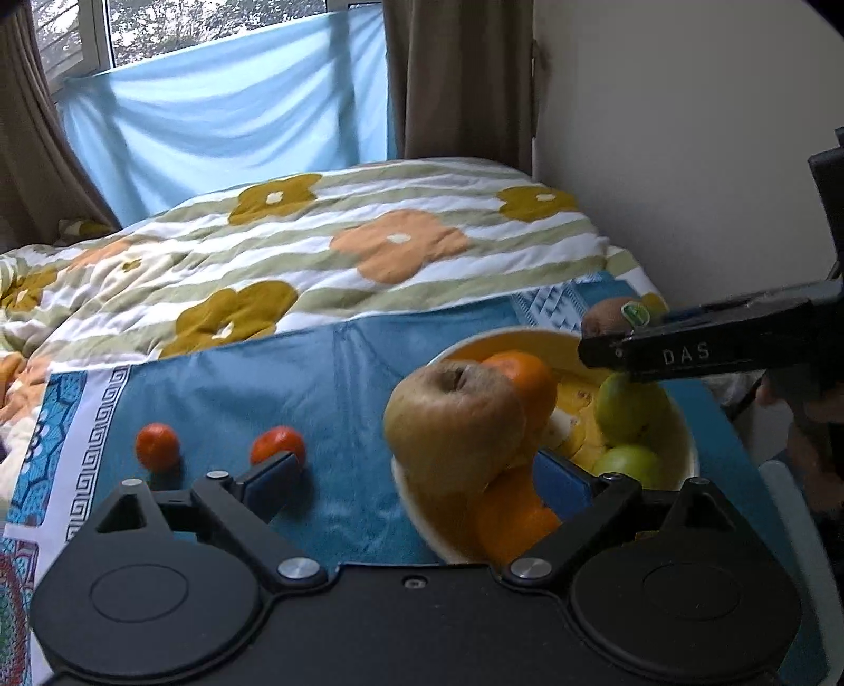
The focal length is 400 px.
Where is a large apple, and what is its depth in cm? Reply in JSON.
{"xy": [455, 418], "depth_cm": 17.9}
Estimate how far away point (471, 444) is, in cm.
17.9
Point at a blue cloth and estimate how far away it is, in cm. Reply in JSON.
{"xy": [285, 98], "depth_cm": 114.9}
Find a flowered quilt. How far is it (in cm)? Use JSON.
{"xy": [300, 251], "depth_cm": 79.7}
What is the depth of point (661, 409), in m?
0.219
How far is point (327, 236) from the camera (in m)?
0.837
